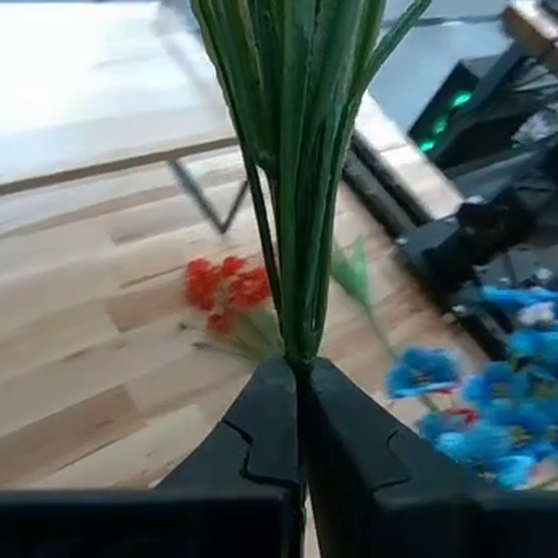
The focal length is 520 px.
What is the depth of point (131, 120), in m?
0.42
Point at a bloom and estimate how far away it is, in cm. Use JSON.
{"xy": [500, 384], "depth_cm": 25.1}
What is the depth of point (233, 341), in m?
0.51
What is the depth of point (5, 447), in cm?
39.5
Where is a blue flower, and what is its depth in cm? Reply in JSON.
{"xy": [424, 371], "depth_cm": 23.5}
